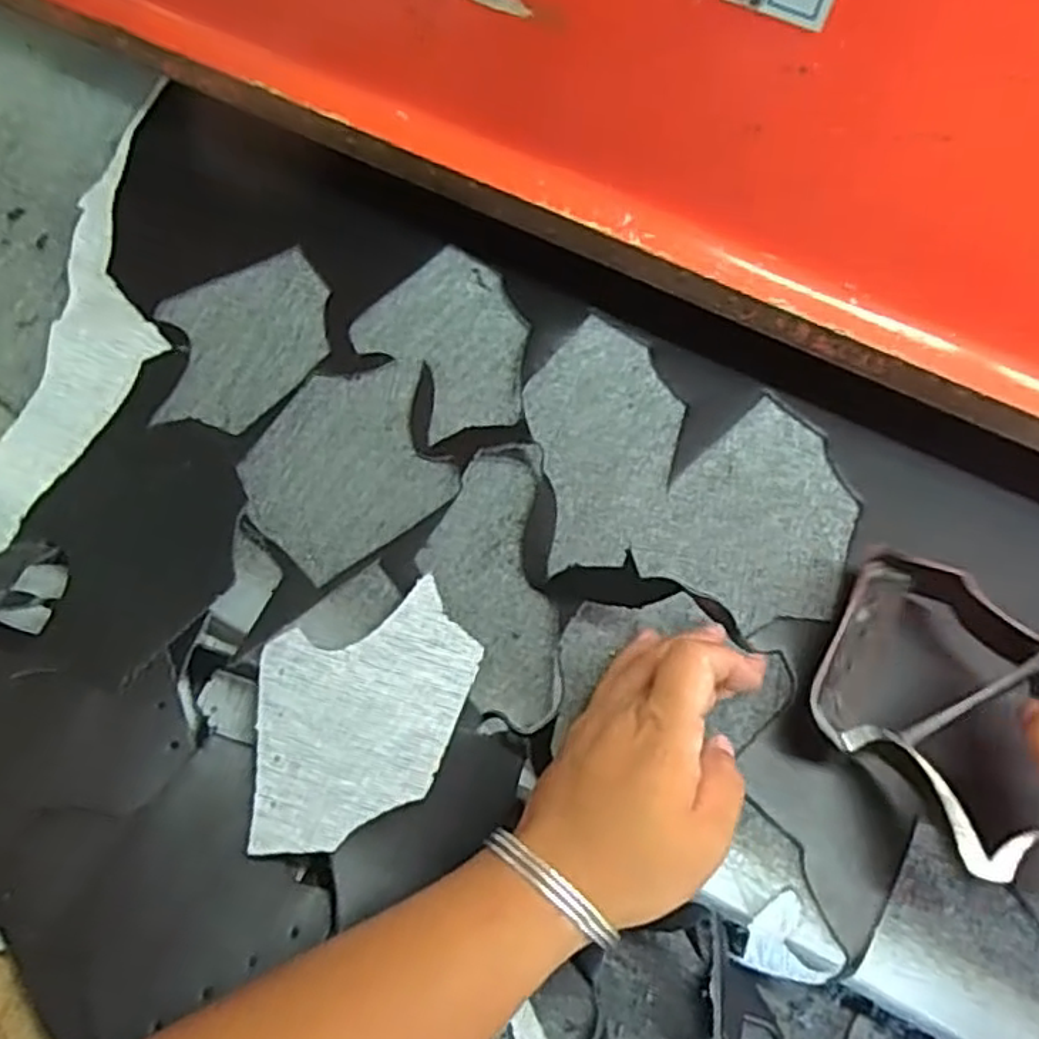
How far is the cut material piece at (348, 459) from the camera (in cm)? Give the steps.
Endpoints: (243, 486), (422, 365)
Real size ≈ 12.1 cm
Apparent size = √((422 - 243)² + (486 - 365)²) = 216 px
Focal length ≈ 810 px
Distance = focal length · real size / apparent size = 810 · 12.1 / 216 = 45.4 cm
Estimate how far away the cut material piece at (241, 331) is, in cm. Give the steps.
Endpoints: (242, 269), (242, 431)
Real size ≈ 9.8 cm
Apparent size = 431 - 269 = 162 px
Distance = focal length · real size / apparent size = 810 · 9.8 / 162 = 49.0 cm
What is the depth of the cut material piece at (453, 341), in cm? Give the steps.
Endpoints: (402, 281), (513, 423)
Real size ≈ 11.0 cm
Apparent size = √((513 - 402)² + (423 - 281)²) = 180 px
Distance = focal length · real size / apparent size = 810 · 11.0 / 180 = 49.5 cm
